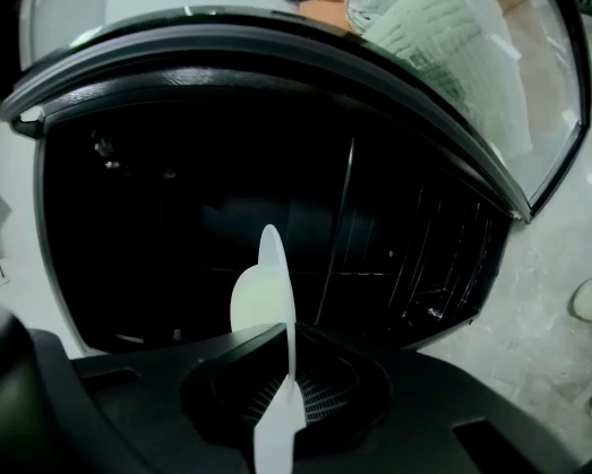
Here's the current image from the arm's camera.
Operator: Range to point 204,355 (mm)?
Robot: ~52 millimeters
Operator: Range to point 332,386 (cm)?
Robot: ~6.5 centimeters
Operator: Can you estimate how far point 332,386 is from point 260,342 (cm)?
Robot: ~4.1 centimeters
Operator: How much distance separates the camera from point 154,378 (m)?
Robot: ~0.033 meters
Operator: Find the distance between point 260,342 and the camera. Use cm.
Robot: ~7.3 centimeters
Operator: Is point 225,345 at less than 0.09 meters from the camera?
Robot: yep
